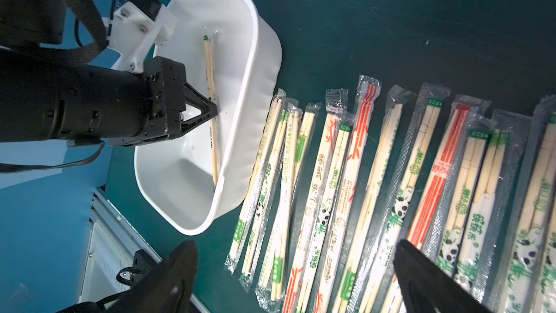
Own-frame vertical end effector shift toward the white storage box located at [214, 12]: up
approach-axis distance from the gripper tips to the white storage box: 242 millimeters
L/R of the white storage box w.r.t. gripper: left
